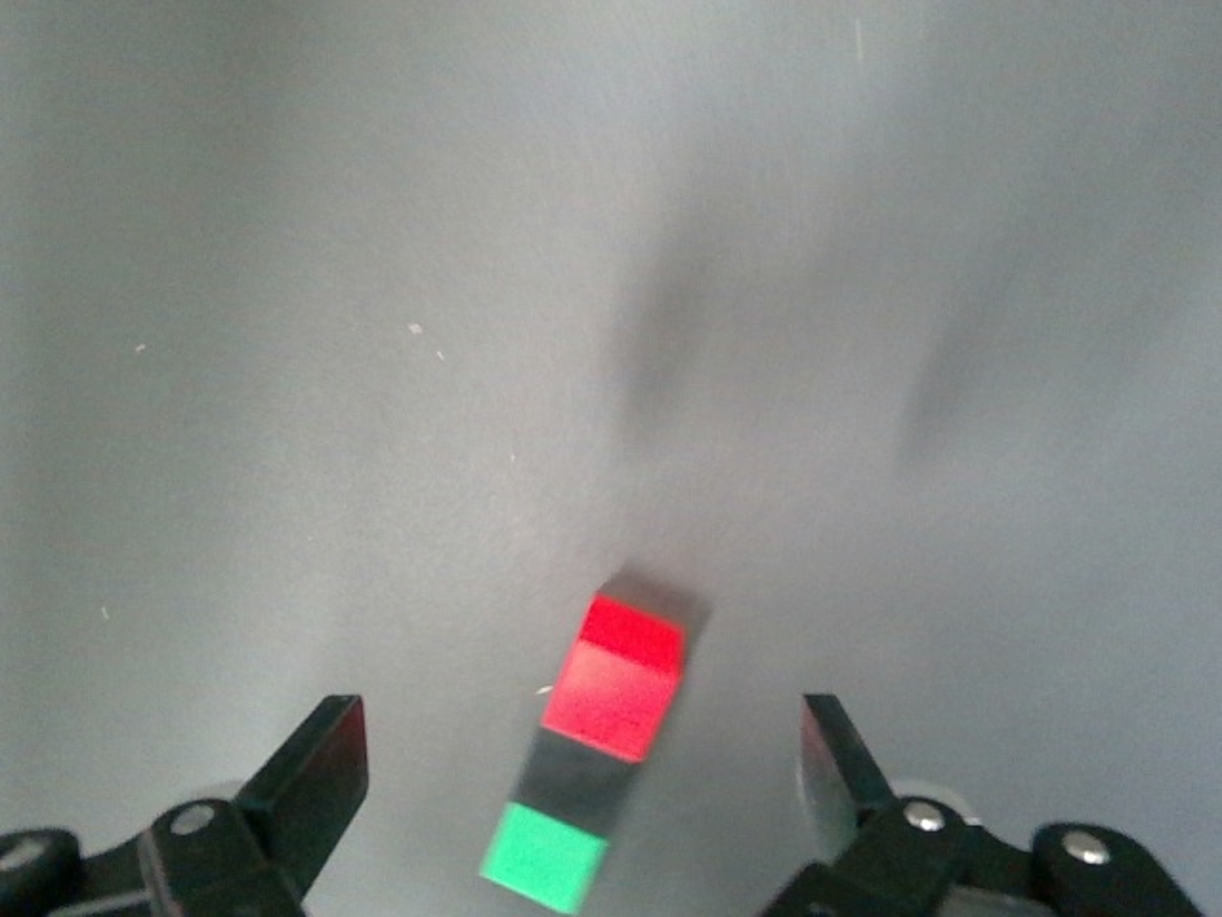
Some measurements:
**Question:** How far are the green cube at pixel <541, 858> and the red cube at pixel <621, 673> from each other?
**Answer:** 3.6 in

